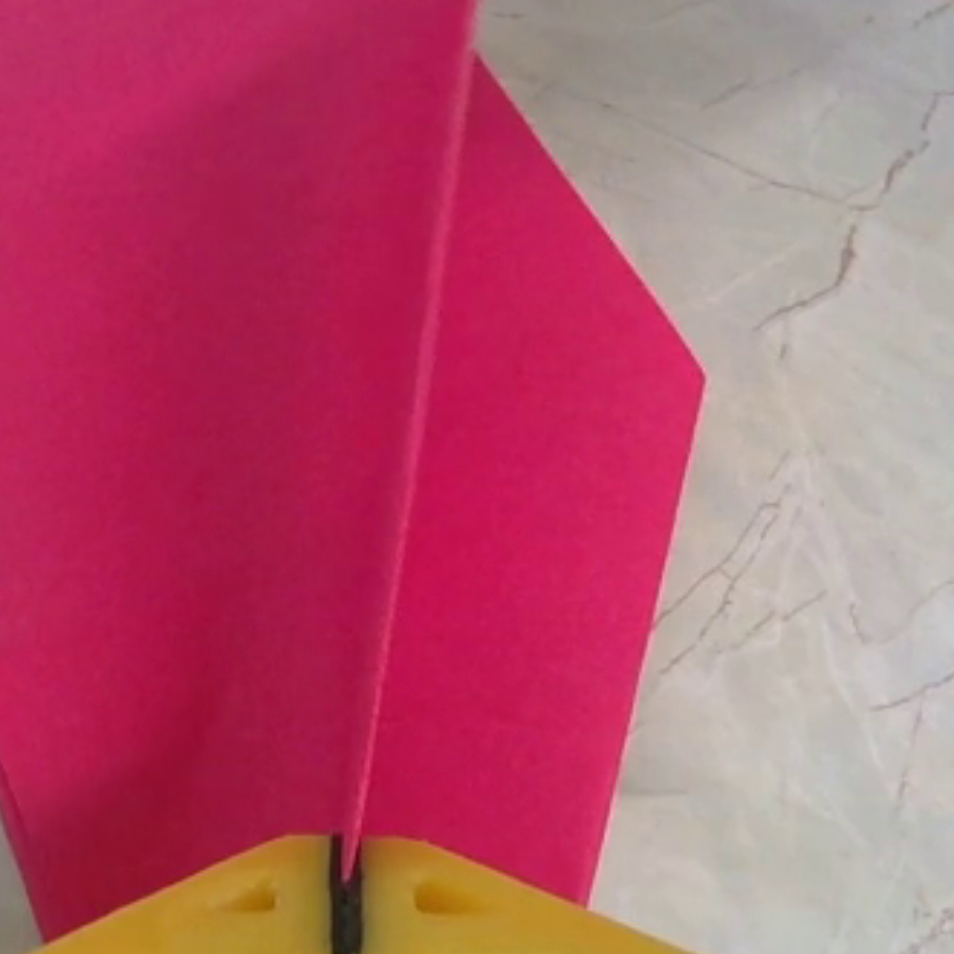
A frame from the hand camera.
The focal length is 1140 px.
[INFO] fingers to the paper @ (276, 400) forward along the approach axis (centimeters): 5
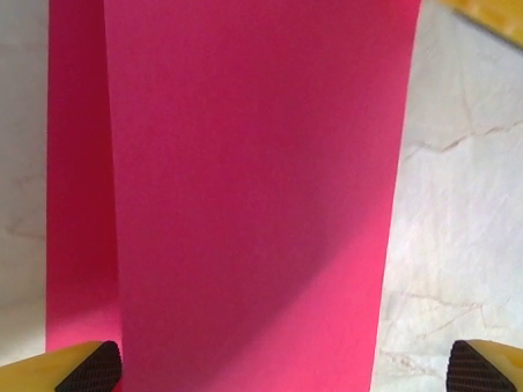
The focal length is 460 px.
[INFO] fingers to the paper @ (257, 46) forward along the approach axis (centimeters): 4
